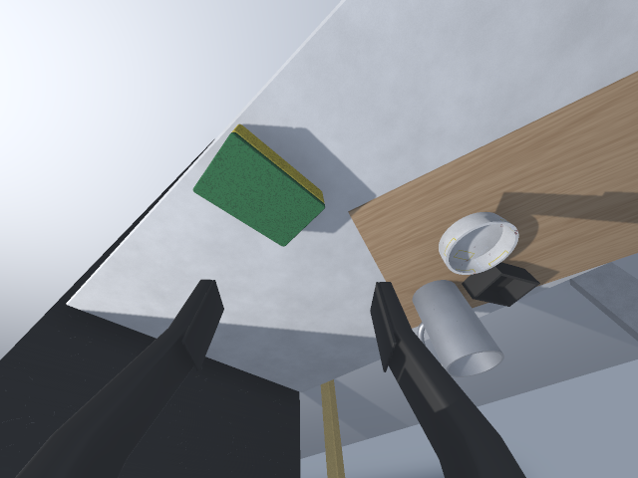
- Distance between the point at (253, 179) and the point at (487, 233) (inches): 11.7
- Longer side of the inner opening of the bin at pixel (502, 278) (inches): 2.7
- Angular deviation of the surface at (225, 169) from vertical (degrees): 90
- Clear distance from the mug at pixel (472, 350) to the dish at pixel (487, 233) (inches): 1.4
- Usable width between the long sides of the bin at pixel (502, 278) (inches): 1.9
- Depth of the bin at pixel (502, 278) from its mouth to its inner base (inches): 1.0
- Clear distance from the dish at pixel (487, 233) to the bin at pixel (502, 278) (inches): 0.5
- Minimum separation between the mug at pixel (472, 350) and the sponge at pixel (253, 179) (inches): 8.9
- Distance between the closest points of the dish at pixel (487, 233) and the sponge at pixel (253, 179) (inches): 6.6
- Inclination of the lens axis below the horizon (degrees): 52
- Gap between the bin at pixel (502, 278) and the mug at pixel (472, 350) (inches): 0.3
